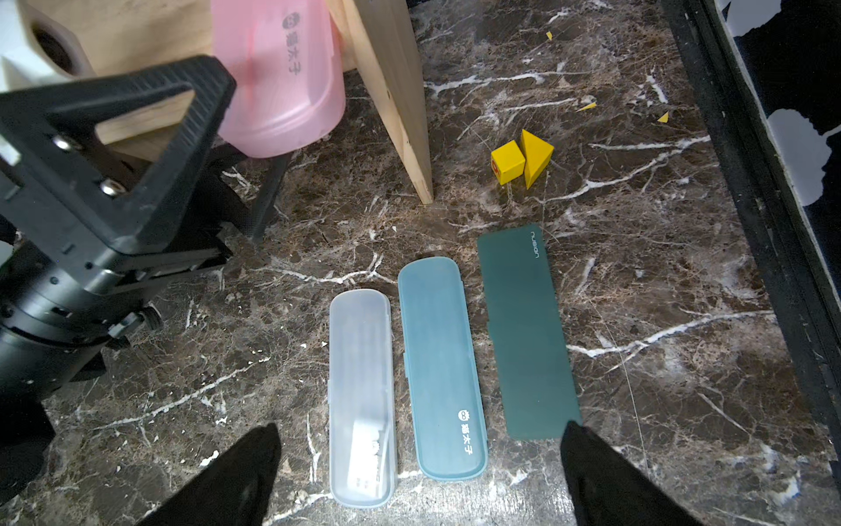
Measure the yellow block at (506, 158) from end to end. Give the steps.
Real span ≈ 3.7 cm
Edge pixels: (500, 147), (516, 177)
Span in the image = √((516 - 500)² + (177 - 147)²) = 34 px
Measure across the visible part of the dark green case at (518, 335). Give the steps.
Real span ≈ 6.8 cm
Edge pixels: (493, 341), (561, 327)
Span in the image = √((561 - 493)² + (341 - 327)²) = 69 px
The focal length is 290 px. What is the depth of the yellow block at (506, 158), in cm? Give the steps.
Depth = focal length × real span / span in the image = 290 × 3.7 / 34 = 31.6 cm
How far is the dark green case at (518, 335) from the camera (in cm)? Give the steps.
Depth = focal length × real span / span in the image = 290 × 6.8 / 69 = 28.6 cm
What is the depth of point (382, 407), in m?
0.327
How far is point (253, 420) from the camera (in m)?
0.375
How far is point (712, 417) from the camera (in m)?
0.272
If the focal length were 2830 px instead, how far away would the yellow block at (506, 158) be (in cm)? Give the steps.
Depth = focal length × real span / span in the image = 2830 × 3.7 / 34 = 308.0 cm
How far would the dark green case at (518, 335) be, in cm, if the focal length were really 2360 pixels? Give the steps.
Depth = focal length × real span / span in the image = 2360 × 6.8 / 69 = 232.6 cm
